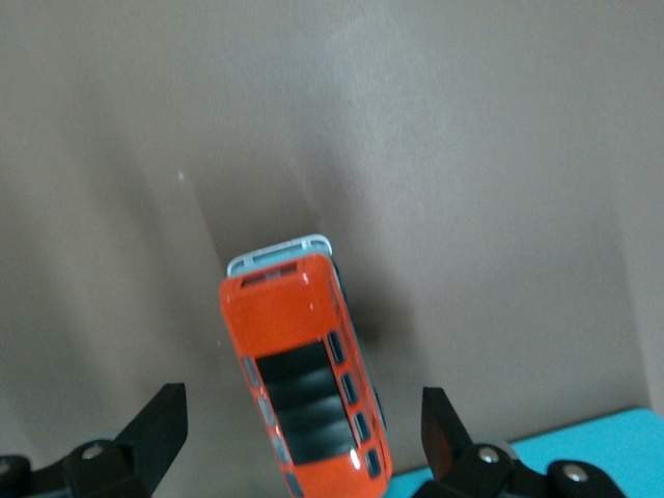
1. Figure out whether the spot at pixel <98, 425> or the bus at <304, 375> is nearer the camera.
The bus at <304, 375>
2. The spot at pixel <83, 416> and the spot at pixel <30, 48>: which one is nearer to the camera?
The spot at pixel <30, 48>
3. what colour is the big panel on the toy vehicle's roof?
the roof panel is black.
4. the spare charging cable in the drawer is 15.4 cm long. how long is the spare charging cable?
the spare charging cable is 15.4 cm long.
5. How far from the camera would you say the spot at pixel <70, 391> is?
21.0 cm
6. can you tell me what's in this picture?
an orange toy van with a black roof panel lies on a grey surface, with two black gripper fingers at the bottom and something flat and turquoise in the lower right.
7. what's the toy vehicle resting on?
a plain grey surface
